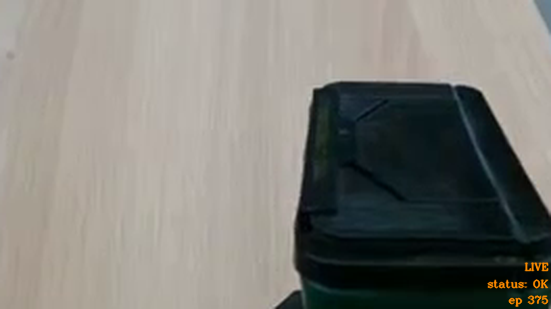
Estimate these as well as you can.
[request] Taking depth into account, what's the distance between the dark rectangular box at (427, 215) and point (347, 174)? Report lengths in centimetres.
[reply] 1.3 cm.
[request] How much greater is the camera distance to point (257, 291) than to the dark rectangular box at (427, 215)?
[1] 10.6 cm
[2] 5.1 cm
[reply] 1
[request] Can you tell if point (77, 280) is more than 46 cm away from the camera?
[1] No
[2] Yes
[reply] 1
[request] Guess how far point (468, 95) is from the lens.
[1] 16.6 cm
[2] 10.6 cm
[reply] 2
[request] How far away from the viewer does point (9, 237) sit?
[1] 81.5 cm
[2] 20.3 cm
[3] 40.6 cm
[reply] 2
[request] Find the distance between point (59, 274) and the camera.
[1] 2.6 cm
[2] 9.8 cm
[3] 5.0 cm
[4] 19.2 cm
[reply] 4
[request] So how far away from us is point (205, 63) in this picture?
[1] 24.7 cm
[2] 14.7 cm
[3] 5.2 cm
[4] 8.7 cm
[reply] 1
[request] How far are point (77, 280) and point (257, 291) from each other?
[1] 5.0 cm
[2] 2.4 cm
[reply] 1
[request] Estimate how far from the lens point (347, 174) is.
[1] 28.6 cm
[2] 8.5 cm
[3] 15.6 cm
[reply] 2
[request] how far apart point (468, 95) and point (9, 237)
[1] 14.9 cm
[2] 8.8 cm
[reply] 1
